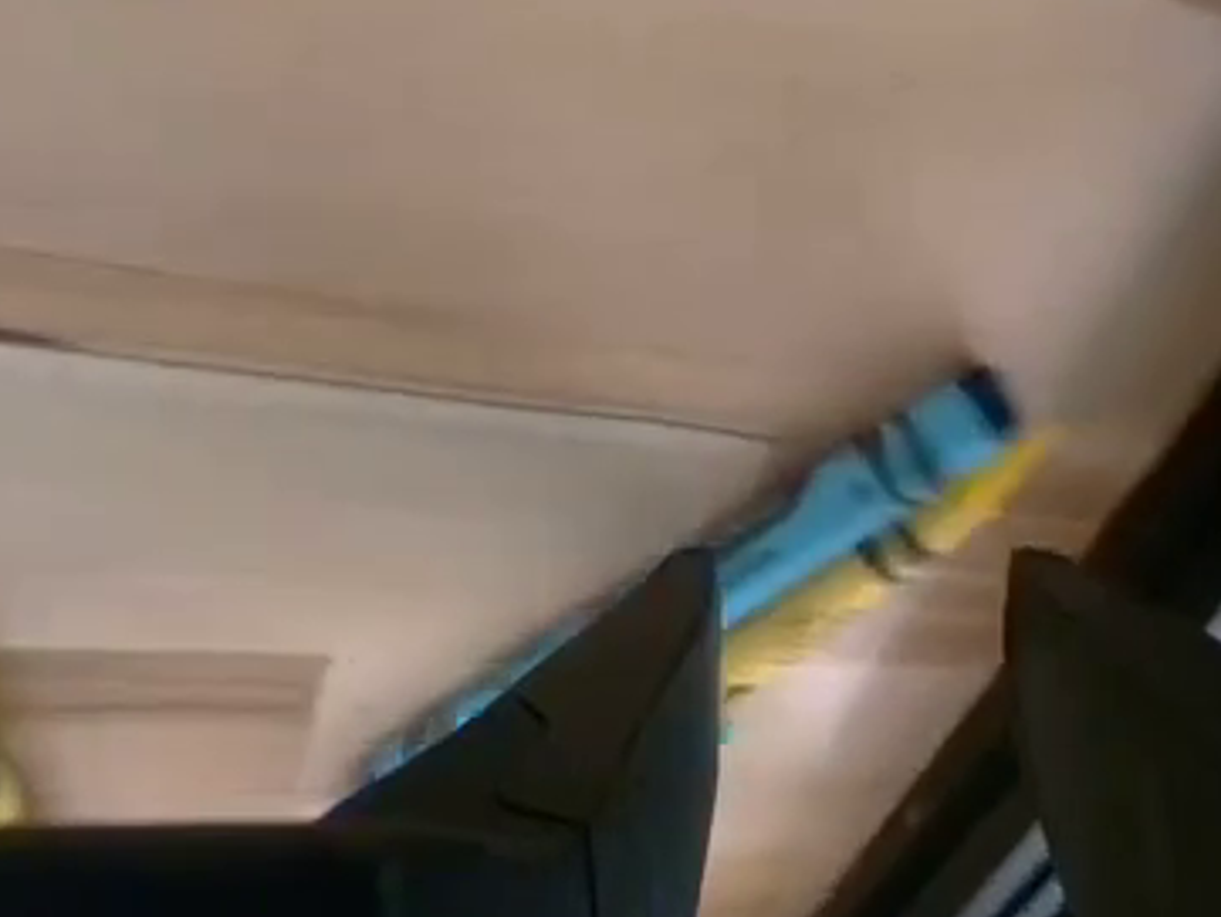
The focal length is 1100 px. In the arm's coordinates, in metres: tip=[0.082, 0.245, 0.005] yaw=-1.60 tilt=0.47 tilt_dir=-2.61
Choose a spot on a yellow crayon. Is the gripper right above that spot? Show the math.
Yellow crayon: pixel (840, 597)
Spot straight below the gripper: (854, 524)
Error right in the image ≈ -0.002 m
Error up in the image ≈ -0.011 m
Image right, in the arm's axes = (cos(yaw), sin(yaw)) = (cos(-1.60), sin(-1.60)) = (-0.029, -1.000)
Image up, in the arm's axes = (-sin(yaw), cos(yaw)) = (1.000, -0.029)
Move = error right × image right + error up × image up = -0.002 × (-0.029, -1.000) + (-0.011) × (1.000, -0.029) = (-0.011, 0.002) m
New position = tip + move = (0.082, 0.245) + (-0.011, 0.002) = (0.071, 0.247) m
Distance to move = √((-0.011)² + 0.002²) = 0.011 m
Lined up (within 0.02 m)? 0.011 < 0.02, so yes
